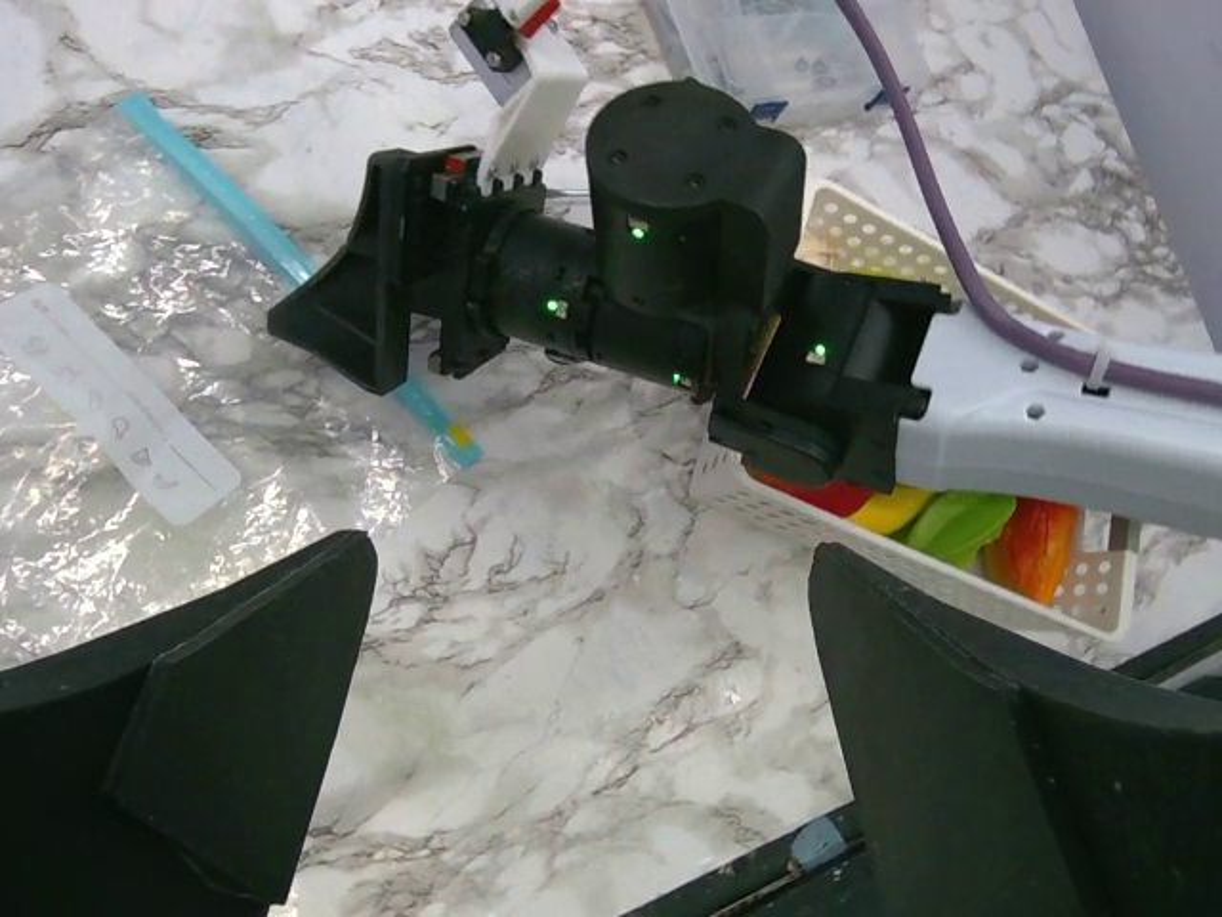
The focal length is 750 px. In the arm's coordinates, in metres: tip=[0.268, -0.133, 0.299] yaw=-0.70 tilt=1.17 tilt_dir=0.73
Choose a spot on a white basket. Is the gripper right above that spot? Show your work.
White basket: at (850, 237)
Spot straight below the gripper: (434, 633)
Error right in the image ≈ 0.243 m
Error up in the image ≈ 0.255 m
Image right, in the arm's axes = (cos(yaw), sin(yaw)) = (cos(-0.70), sin(-0.70)) = (0.765, -0.644)
Image up, in the arm's axes = (-sin(yaw), cos(yaw)) = (0.644, 0.765)
Move = error right * image right + error up * image up = 0.243 * (0.765, -0.644) + 0.255 * (0.644, 0.765) = (0.350, 0.039) m
New position = tip + move = (0.268, -0.133) + (0.350, 0.039) = (0.618, -0.094) m
Length of the move = sqrt(0.350^2 + 0.039^2) = 0.352 m
Lined up (within 0.02 m)? 0.352 >= 0.02, so no
